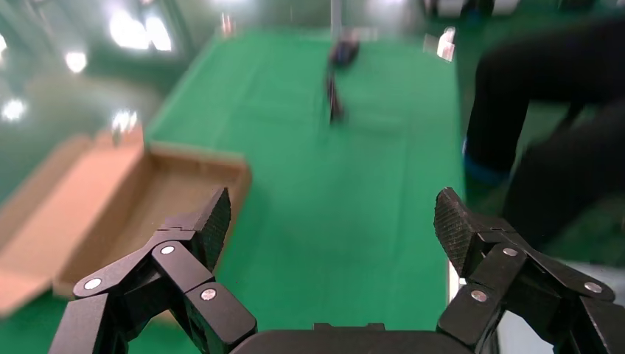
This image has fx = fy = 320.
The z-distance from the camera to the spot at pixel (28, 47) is 2.1 m.
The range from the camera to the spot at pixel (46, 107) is 1.7 m.
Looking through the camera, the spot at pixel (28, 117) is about 1.7 m away.
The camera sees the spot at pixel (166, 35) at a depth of 2.1 m.
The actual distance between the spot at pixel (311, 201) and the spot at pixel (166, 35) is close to 2.1 m.
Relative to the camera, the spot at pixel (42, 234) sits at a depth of 0.5 m.
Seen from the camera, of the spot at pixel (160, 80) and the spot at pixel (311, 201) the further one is the spot at pixel (160, 80).
